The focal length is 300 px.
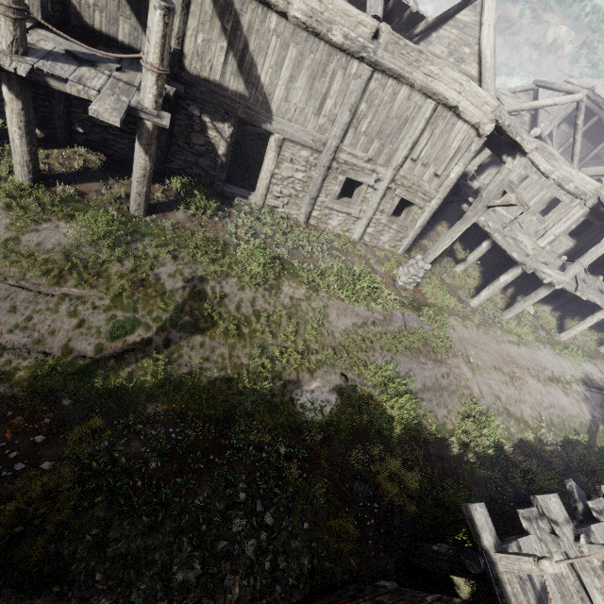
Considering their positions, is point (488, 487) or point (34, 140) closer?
point (34, 140)

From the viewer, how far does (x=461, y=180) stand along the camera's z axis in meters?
16.2

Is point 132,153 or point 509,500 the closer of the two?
point 509,500

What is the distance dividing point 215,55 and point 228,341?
7162 millimetres

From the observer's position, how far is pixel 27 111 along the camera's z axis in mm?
6188

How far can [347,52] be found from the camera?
8000 mm

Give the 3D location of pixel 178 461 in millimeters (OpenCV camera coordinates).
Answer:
(-2128, 2764, 5219)

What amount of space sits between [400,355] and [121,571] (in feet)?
25.5

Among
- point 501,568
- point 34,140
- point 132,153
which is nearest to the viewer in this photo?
point 501,568

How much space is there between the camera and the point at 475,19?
436 inches

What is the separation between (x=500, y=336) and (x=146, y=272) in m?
13.7

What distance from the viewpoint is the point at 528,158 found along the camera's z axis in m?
15.9

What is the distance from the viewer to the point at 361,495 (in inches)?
248

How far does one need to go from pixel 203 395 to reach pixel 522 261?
12.6 metres

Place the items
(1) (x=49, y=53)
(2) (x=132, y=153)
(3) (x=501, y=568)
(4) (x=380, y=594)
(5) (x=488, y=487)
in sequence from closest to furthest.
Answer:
(4) (x=380, y=594) → (3) (x=501, y=568) → (1) (x=49, y=53) → (5) (x=488, y=487) → (2) (x=132, y=153)

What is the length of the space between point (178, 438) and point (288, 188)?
834cm

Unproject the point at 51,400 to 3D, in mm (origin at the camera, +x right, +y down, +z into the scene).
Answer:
(-4090, 1610, 4930)

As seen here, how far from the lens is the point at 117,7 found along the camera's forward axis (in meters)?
6.76

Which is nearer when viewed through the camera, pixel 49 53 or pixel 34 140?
pixel 49 53

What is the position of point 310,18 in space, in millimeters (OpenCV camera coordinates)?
(195, -6904, 7352)

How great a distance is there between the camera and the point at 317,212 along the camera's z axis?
1136cm

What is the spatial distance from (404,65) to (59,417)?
37.2 ft

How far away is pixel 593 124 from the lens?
29.8 metres
